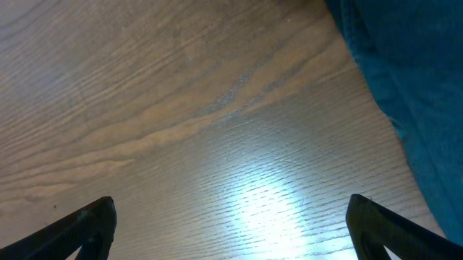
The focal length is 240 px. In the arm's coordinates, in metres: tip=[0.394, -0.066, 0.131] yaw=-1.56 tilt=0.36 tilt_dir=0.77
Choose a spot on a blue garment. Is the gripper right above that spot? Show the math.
Blue garment: at (402, 35)
Going straight down, the gripper lands at: (266, 141)
Gap right in the picture ≈ 0.099 m
Gap up in the picture ≈ 0.090 m
Picture right, in the arm's axes = (cos(yaw), sin(yaw)) = (cos(-1.56), sin(-1.56)) = (0.011, -1.000)
Picture up, in the arm's axes = (-sin(yaw), cos(yaw)) = (1.000, 0.011)
Move = gap right × picture right + gap up × picture up = 0.099 × (0.011, -1.000) + 0.090 × (1.000, 0.011) = (0.091, -0.098) m
Goal = tip + move = (0.394, -0.066) + (0.091, -0.098) = (0.485, -0.164) m
Distance to move = √(0.091² + (-0.098)²) = 0.134 m
Lined up (within 0.02 m)? 0.134 ≥ 0.02, so no
